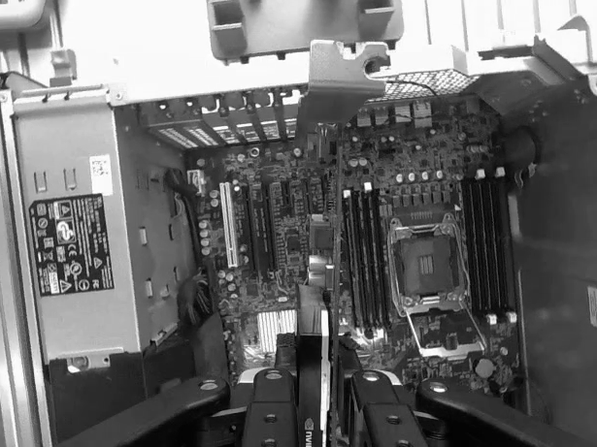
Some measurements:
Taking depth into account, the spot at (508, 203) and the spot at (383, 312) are 17.2 centimeters apart.
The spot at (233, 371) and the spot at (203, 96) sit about 27.8 centimeters from each other.
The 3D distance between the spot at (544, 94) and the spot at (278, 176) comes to 23.8 centimeters.
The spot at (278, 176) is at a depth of 39.6 centimeters.
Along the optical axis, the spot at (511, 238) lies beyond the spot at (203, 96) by 12.5 centimeters.
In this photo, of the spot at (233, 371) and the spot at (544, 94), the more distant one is the spot at (233, 371).
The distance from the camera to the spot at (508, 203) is 39.5 centimeters.
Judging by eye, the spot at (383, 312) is 39.2 centimeters from the camera.
